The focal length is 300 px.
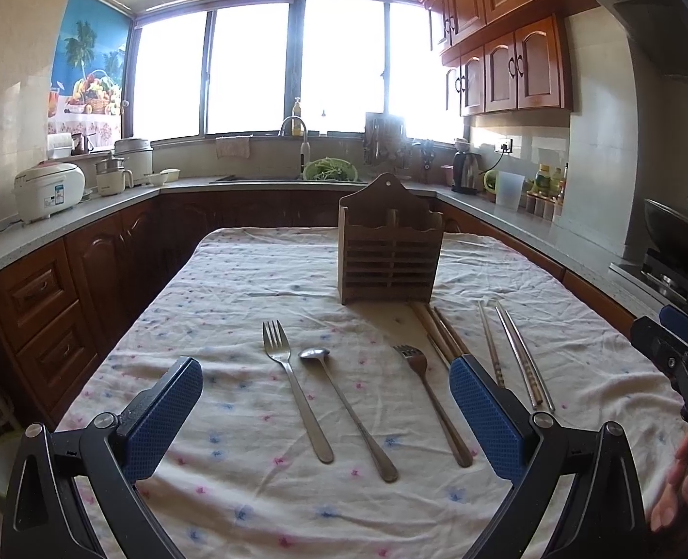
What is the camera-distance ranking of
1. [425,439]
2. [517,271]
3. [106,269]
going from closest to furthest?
1. [425,439]
2. [517,271]
3. [106,269]

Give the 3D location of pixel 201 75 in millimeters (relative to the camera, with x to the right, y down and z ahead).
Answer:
(-1014, -1491, 1632)

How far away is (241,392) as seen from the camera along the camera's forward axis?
0.26 metres

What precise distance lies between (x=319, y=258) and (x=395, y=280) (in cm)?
21.3

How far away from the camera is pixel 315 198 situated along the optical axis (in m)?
1.39

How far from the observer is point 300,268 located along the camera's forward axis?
0.54 meters

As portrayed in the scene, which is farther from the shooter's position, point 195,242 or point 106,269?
point 195,242

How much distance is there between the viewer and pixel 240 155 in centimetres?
174.2

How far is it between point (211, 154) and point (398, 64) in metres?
1.49

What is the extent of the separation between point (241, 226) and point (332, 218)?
0.46 meters

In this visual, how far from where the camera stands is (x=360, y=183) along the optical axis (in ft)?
4.69

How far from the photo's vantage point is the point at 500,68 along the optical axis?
3.475 feet

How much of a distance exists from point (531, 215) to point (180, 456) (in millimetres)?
1329

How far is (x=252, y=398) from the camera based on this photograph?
0.839 ft

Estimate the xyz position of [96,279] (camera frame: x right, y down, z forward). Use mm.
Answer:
(-917, 7, 836)

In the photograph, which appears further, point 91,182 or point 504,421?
point 91,182

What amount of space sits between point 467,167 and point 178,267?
165.9 cm

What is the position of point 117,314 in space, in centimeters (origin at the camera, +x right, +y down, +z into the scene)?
(-92.9, 15.5, 97.3)

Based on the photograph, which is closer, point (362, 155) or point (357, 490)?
point (357, 490)

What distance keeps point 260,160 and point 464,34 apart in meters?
1.48

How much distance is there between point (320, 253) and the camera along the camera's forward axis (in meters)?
0.63

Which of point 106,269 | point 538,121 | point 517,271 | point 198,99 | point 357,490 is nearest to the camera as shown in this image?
point 357,490

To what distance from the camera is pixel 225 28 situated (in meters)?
1.51
